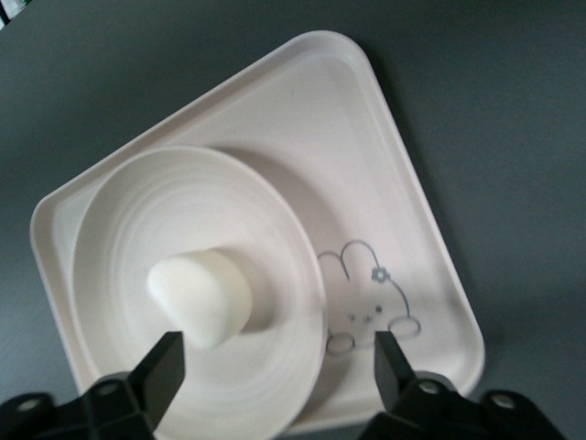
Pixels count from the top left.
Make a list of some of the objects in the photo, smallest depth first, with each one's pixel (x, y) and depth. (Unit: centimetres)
1. white rectangular tray: [312, 116], 21.5 cm
2. white egg: [204, 293], 21.9 cm
3. white round plate: [160, 203], 25.2 cm

